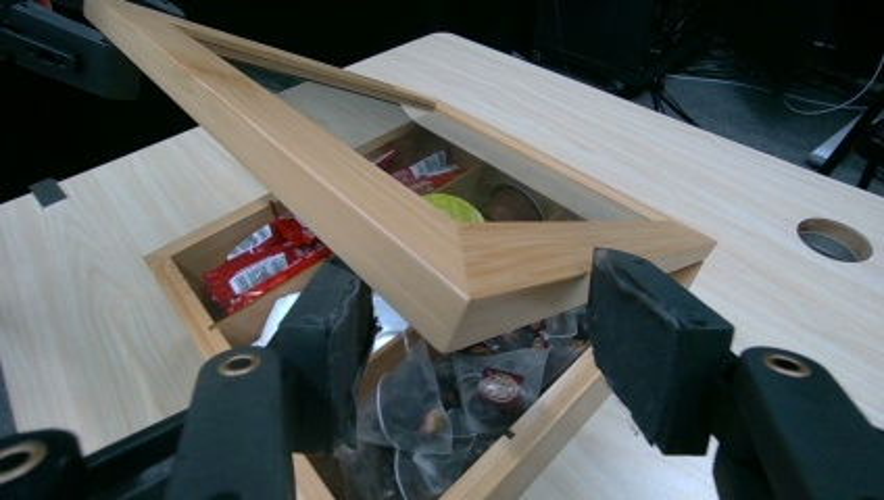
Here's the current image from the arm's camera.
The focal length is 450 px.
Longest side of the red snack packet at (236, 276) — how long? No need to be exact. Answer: About 54 millimeters.
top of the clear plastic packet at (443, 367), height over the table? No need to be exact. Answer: About 54 millimeters.
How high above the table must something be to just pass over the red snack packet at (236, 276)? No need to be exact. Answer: About 76 millimeters.
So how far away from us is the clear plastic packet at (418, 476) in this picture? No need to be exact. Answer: About 215 millimeters.
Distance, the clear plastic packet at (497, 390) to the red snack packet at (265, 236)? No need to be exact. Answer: About 173 millimeters.
